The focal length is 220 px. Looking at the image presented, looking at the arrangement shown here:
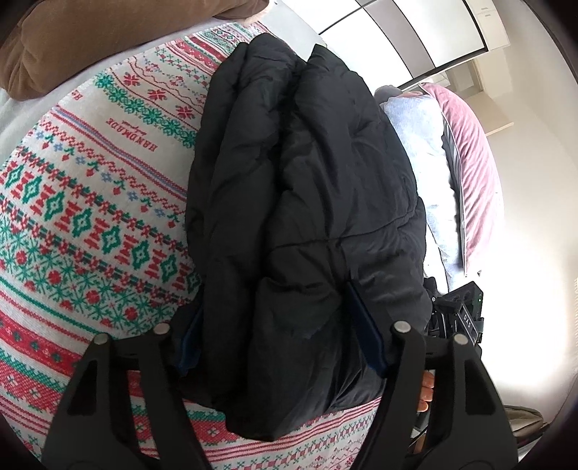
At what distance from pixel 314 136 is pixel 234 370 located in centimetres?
12.4

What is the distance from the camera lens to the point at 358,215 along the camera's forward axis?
117mm

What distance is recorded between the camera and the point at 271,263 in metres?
0.094

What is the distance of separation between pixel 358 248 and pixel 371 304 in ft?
0.111

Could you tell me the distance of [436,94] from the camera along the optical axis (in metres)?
0.409

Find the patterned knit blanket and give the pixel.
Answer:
[90,217]

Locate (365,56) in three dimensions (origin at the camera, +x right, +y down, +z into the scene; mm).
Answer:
(741, -1520, 1411)

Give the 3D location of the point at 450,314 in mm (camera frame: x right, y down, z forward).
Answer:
(201, 101, 192)

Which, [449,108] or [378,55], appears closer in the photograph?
[449,108]

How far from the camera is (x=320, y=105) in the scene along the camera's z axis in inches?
4.65

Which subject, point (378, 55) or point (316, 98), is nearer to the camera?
point (316, 98)

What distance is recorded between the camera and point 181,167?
13.4 cm

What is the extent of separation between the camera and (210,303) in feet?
0.279

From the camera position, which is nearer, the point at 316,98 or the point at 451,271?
the point at 316,98

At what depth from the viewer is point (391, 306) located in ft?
0.367

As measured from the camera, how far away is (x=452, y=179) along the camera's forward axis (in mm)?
505

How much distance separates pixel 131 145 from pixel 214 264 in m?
0.094

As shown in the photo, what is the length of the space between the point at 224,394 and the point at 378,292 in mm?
96
